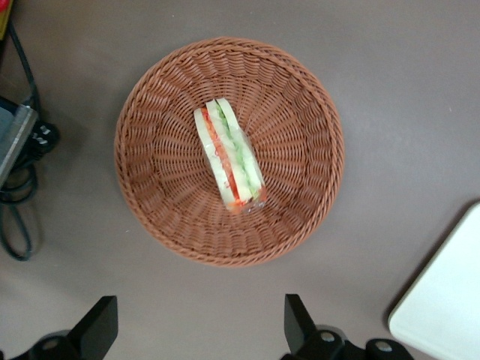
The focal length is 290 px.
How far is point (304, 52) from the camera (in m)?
0.39
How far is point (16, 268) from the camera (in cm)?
47.3
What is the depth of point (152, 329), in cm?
49.6
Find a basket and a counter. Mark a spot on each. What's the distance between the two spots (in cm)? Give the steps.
Basket: pixel (300, 98), depth: about 37.0 cm
Counter: pixel (390, 90), depth: about 39.9 cm
Difference in the image plane: about 13.2 cm
Depth difference = 39.9 - 37.0 = 2.9 cm
Total distance = sqrt(difference in the image plane^2 + depth difference^2) = sqrt(13.2^2 + 2.9^2) = 13.5 cm
